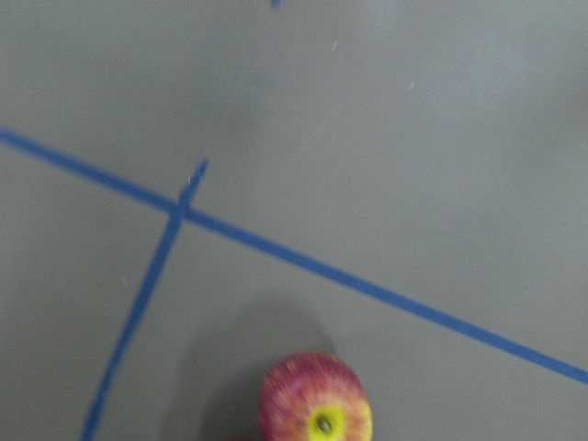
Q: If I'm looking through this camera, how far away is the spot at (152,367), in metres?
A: 0.282 metres
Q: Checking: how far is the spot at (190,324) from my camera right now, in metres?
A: 0.287 metres
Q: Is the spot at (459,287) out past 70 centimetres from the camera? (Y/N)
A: N
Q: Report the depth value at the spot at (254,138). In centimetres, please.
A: 30.4 centimetres
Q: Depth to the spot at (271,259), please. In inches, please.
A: 11.7 inches
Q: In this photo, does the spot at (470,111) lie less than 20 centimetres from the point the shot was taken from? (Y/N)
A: N
